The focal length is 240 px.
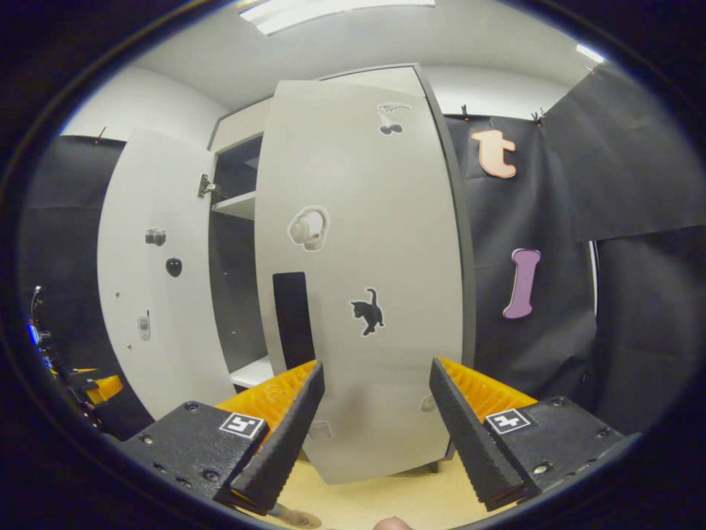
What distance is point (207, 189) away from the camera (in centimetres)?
42.0

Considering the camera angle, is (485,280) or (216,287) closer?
(216,287)

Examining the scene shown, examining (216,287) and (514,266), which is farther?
(514,266)

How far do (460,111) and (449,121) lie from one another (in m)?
0.12

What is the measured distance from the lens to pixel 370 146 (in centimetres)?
32.7

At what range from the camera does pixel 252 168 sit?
0.57 metres

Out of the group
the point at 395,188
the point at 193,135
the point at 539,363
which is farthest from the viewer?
the point at 539,363

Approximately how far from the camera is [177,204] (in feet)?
1.14

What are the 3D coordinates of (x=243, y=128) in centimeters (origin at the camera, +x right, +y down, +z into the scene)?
(-26.2, -35.9, 41.5)

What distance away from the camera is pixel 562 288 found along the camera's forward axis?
66.8cm

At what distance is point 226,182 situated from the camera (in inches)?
18.95

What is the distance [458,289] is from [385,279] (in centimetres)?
11.0

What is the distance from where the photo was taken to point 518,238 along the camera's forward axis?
74.3cm

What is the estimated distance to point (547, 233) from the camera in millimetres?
699

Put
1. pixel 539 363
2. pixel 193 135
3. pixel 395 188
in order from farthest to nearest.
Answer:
pixel 539 363, pixel 193 135, pixel 395 188

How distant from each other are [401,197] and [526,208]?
2.479 feet

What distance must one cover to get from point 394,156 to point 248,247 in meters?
0.44

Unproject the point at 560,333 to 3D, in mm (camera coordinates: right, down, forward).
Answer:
(858, 321, 654)

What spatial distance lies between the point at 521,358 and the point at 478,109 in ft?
4.41

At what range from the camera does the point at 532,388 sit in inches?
26.44

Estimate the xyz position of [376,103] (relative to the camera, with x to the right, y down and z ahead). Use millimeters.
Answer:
(35, -328, 325)

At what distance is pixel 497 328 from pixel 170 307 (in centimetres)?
101.9

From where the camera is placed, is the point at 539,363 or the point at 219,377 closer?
the point at 219,377
